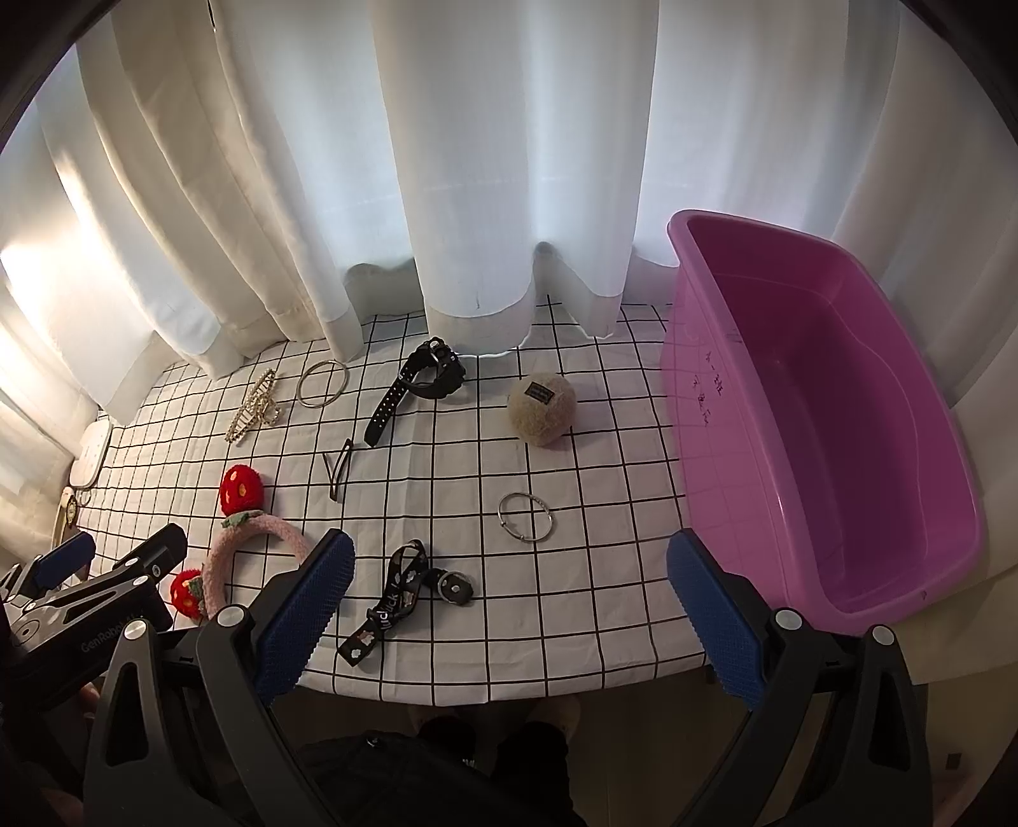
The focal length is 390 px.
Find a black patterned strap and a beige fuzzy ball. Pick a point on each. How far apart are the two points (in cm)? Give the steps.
Black patterned strap: at (395, 592), depth ~ 31.4 cm
Beige fuzzy ball: at (543, 409), depth ~ 36.9 cm
Gap across the image ~ 20.8 cm
Depth gap = 36.9 - 31.4 = 5.5 cm
Distance = sqrt(gap across the image**2 + depth gap**2) = sqrt(20.8**2 + 5.5**2) = 21.5 cm
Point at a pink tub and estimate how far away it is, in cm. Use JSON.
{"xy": [828, 414], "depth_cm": 35.9}
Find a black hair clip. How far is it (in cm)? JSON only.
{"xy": [338, 468], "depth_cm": 39.3}
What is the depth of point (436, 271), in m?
0.35
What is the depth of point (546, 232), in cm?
41.6
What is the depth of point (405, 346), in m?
0.47
